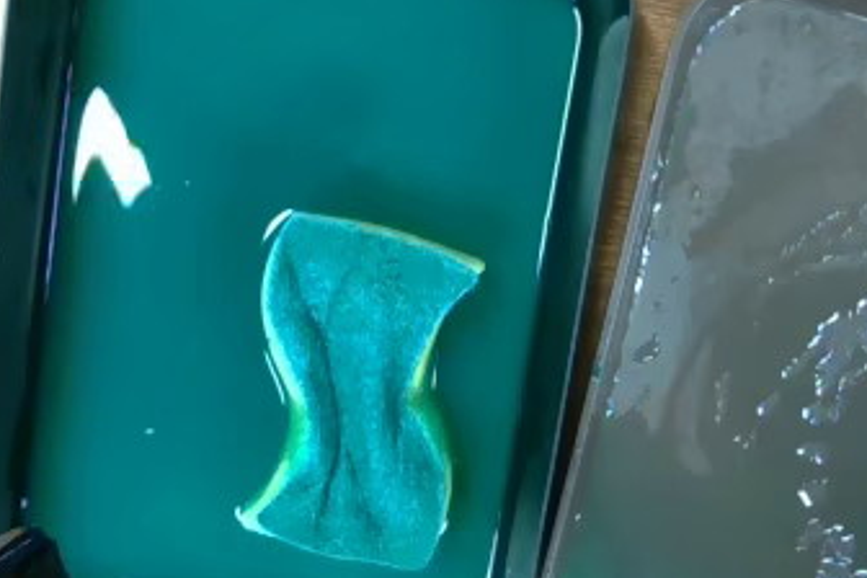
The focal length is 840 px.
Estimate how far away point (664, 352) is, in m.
0.318
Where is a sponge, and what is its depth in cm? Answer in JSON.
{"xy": [367, 285], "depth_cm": 27.1}
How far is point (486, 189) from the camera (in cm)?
30.1
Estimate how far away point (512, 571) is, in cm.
30.6
